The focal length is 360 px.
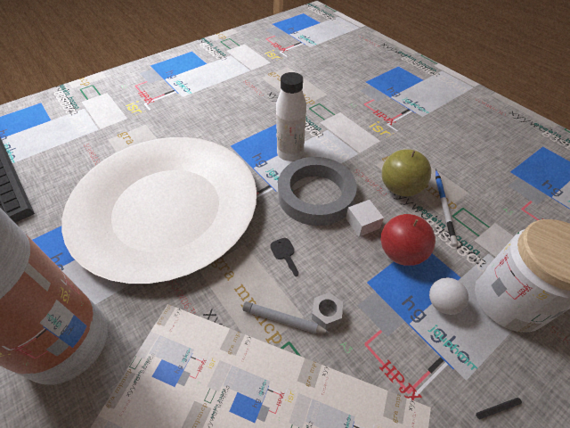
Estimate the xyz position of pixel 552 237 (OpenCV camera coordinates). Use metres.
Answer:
(0.253, 0.022, 0.339)

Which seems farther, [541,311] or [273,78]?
[273,78]

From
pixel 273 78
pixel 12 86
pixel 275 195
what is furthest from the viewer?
pixel 12 86

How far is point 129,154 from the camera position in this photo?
0.54 m

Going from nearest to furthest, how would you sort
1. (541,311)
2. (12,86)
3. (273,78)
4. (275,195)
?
1. (541,311)
2. (275,195)
3. (273,78)
4. (12,86)

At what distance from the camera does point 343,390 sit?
1.175ft

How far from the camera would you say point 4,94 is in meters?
1.73

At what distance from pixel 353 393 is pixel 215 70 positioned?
63.0 centimetres

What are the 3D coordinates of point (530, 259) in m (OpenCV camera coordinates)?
(0.225, 0.042, 0.329)

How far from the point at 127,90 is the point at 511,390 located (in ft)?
2.43

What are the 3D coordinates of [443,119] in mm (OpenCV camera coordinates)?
(279, -166, 629)

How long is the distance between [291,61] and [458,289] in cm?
56.7

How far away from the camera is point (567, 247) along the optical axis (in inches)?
13.09

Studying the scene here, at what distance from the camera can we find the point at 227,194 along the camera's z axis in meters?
0.51

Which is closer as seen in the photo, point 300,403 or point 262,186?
point 300,403

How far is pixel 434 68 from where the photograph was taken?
732 mm

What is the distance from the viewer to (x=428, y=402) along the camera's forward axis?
1.153 feet

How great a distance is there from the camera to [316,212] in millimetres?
468

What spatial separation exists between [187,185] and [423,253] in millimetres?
334

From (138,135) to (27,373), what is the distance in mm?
389

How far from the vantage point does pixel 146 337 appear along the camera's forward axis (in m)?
0.39

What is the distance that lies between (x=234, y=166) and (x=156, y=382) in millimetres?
297
